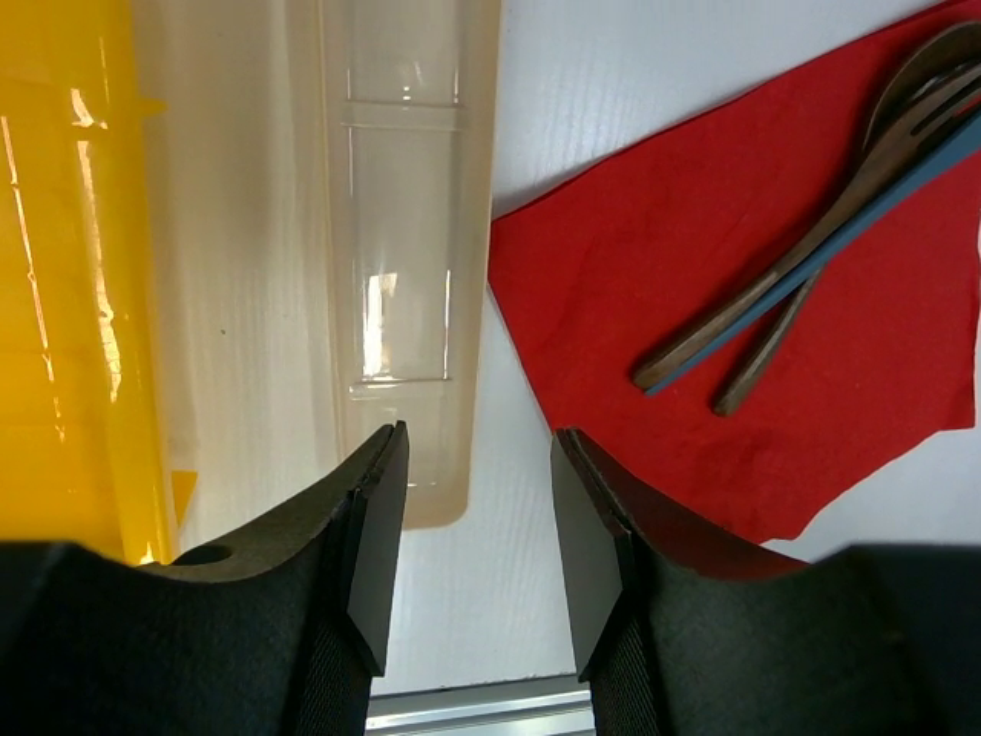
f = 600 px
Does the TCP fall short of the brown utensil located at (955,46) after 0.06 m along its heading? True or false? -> true
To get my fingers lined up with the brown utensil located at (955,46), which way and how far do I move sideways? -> right by 0.161 m
